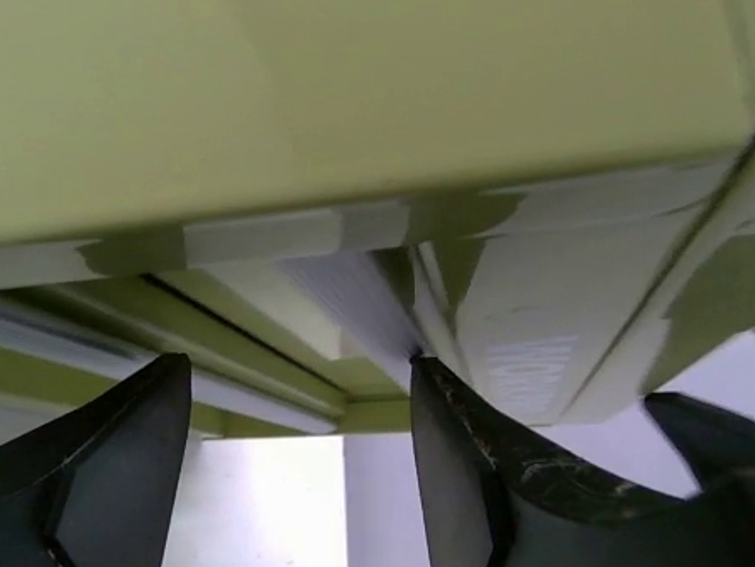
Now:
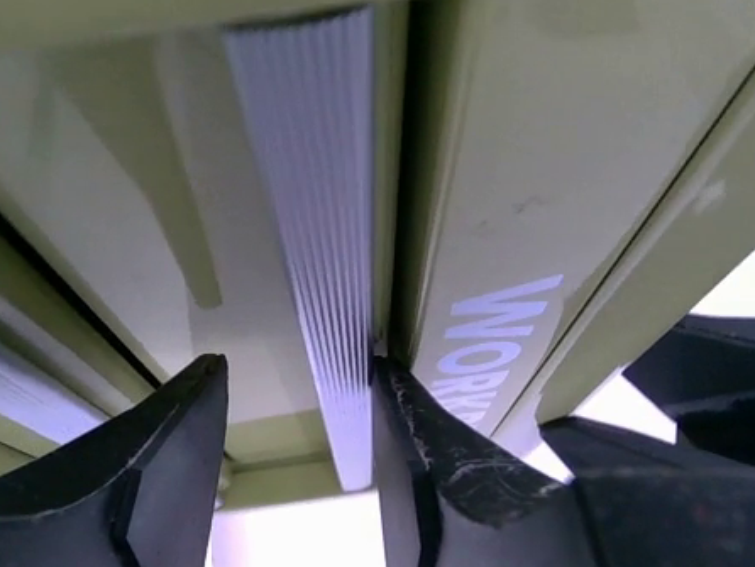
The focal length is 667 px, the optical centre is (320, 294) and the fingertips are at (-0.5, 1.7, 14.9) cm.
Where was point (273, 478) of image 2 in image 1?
[385, 409]
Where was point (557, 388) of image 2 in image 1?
[619, 383]
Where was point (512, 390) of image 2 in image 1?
[571, 383]
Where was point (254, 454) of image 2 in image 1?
[368, 387]
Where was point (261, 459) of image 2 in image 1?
[372, 392]
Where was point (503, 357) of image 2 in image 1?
[551, 369]
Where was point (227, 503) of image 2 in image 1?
[342, 428]
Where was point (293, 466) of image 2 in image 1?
[399, 401]
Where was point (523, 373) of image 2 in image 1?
[577, 376]
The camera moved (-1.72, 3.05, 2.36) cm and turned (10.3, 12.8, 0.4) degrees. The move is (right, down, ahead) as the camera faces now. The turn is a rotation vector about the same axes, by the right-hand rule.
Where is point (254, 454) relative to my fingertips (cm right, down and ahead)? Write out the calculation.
Same point in image 1: (368, 387)
Lens distortion: small
Corrected for the turn = (368, 387) rotated by (-10.3, -12.8, -0.4) degrees = (218, 516)
Shift in y = 516 - 454 = 62 px
Pixels from centre = 516 - 294 = 222 px
Depth = (focal length * move down - pixels from centre * move ahead) / shift = (667 * 3.05 - 222 * 2.36) / 62 = (2034.35 - 523.92) / 62 = 1510.43 / 62 = 24.4 cm
Right of the camera = (x - centre x) * depth / focal length = (254 - 320) * 24.4 / 667 = -2.4 cm
Down from the camera = (y - centre y) * depth / focal length = (454 - 294) * 24.4 / 667 = 5.9 cm
From the fingertips = (right, down, depth) - fingertips = (-2.4, 5.9, 24.4) - (-0.5, 1.7, 14.9) = (-1.9, 4.2, 9.5) cm
Would the fingertips close on that exact spot? no
